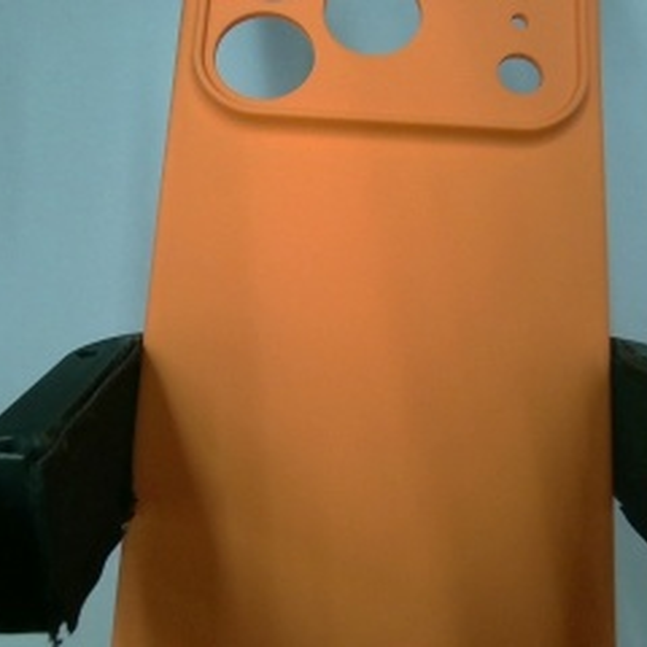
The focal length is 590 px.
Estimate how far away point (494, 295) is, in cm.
8.2
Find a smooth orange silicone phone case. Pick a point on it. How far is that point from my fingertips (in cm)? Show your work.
Where the fingertips would meet: pixel (359, 357), depth ≈ 11.2 cm
Smooth orange silicone phone case: pixel (373, 451), depth ≈ 7.8 cm
Ahead = object depth − fingertip depth = 7.8 − 11.2 = -3.4 cm
Right of the fingertips ≈ -0.1 cm
Down from the fingertips ≈ 1.1 cm
Total distance = √(ahead² + right² + down²) = √((-3.4)² + (-0.1)² + 1.1²) = 3.6 cm
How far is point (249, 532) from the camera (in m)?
0.08
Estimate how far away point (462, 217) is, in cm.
8.3
